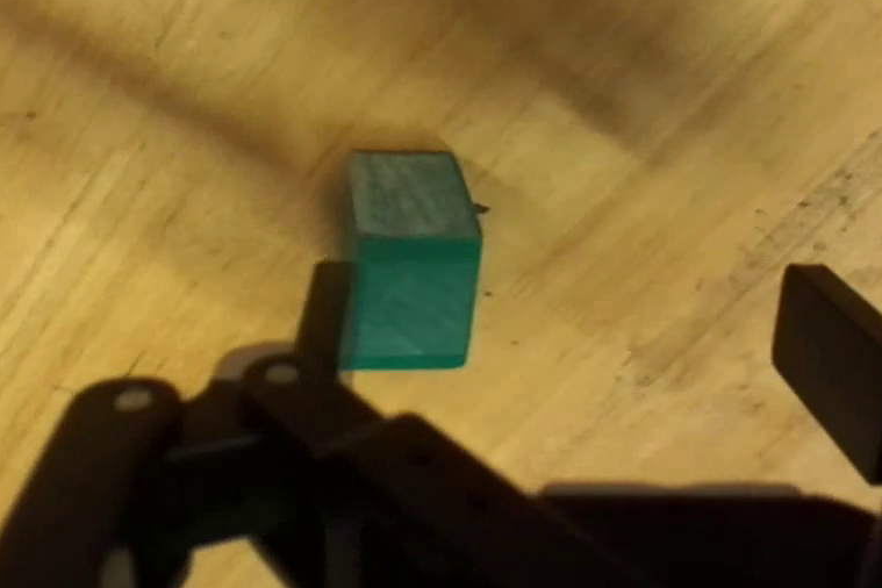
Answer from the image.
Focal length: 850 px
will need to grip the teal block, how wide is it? approximately 2.7 centimeters
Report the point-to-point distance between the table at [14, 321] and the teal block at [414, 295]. approximately 10.8 centimeters
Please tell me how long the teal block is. approximately 5.1 centimeters
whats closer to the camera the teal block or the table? the teal block
